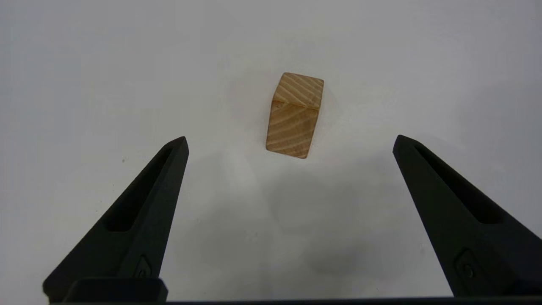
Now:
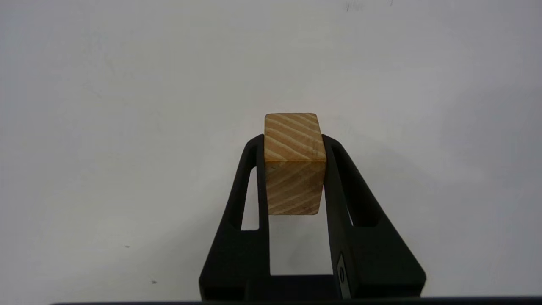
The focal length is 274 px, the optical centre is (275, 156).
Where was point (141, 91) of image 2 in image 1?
[138, 12]
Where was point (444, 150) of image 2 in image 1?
[434, 78]
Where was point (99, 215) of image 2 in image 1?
[97, 129]
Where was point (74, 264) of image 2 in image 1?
[74, 174]
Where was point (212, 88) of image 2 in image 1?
[208, 11]
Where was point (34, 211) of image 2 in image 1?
[37, 123]
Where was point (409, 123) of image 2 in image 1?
[400, 50]
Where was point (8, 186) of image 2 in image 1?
[12, 99]
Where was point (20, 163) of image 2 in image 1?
[23, 78]
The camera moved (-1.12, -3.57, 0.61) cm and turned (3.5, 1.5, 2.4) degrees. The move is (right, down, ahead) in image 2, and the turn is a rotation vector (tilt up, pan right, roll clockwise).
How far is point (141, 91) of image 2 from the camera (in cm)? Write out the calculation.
In image 1: (138, 12)
Lens distortion: small
Corrected for the turn = (138, 12) rotated by (-3.5, -1.5, -2.4) degrees = (128, 37)
Disparity in y = 37 − 91 = -54 px
Pixels from centre = 37 − 156 = -119 px
Depth = (focal length × move down − pixels from centre × move ahead) / disparity = (274 × (-3.57) − (-119) × 0.61) / (-54) = (-978.18 − (-72.59)) / (-54) = -905.59 / (-54) = 16.8 cm
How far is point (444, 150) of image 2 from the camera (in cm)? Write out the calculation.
In image 1: (434, 78)
Lens distortion: small
Corrected for the turn = (434, 78) rotated by (-3.5, -1.5, -2.4) degrees = (419, 91)
Disparity in y = 91 − 150 = -59 px
Pixels from centre = 91 − 156 = -65 px
Depth = (focal length × move down − pixels from centre × move ahead) / disparity = (274 × (-3.57) − (-65) × 0.61) / (-59) = (-978.18 − (-39.65)) / (-59) = -938.53 / (-59) = 15.9 cm
